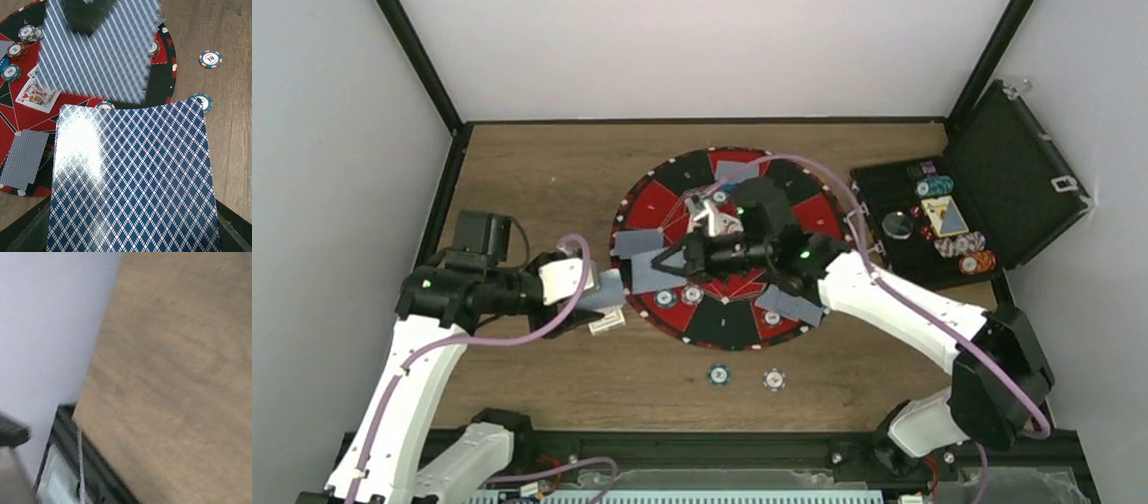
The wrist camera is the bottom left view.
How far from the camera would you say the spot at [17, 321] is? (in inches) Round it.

~24 in.

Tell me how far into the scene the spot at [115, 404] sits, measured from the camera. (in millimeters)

~549 mm.

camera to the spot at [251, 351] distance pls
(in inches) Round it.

~15 in.

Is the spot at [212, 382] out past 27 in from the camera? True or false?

False.

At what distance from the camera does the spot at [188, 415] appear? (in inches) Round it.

~17 in.

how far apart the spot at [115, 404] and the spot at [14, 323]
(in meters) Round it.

~0.20 m.

